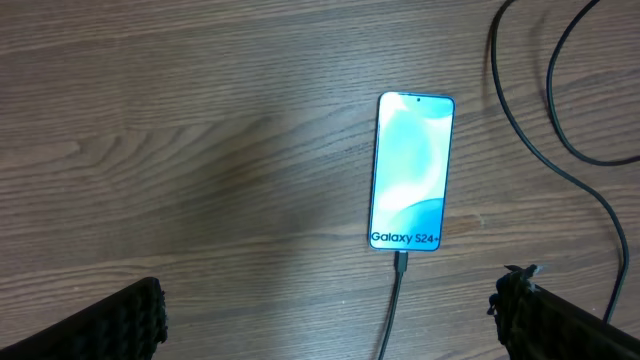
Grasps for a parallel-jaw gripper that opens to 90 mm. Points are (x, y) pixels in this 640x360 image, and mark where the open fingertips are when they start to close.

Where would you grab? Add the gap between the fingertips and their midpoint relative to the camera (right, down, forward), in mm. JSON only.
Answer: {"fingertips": [[484, 134], [521, 120]], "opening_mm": 41, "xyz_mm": [184, -53, 326]}

